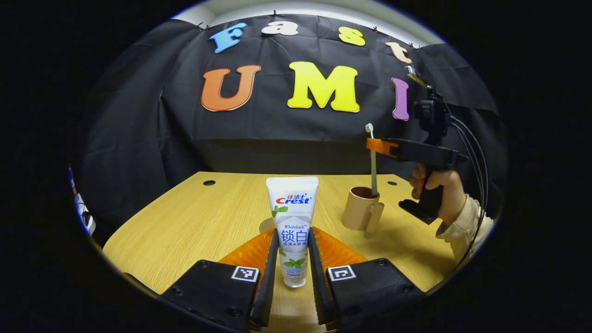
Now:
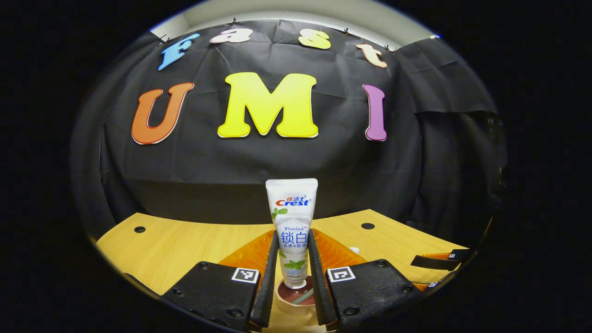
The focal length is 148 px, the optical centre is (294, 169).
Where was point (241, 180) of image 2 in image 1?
[306, 138]
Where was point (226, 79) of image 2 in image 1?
[290, 66]
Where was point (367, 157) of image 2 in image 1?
[394, 130]
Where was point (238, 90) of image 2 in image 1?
[301, 75]
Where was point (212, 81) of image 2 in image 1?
[276, 66]
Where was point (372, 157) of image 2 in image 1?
[398, 130]
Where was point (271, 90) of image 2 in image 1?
[325, 77]
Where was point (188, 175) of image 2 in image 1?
[263, 134]
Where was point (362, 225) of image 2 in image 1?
[388, 182]
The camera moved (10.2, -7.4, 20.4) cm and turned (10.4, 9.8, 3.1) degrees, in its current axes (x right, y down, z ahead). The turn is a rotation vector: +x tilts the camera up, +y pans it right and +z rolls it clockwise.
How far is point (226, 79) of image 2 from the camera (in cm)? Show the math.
In image 1: (290, 66)
Lens distortion: too large to triangulate
Depth ≈ 41.0 cm
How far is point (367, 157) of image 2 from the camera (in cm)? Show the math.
In image 1: (394, 130)
Lens distortion: too large to triangulate
Depth ≈ 57.5 cm
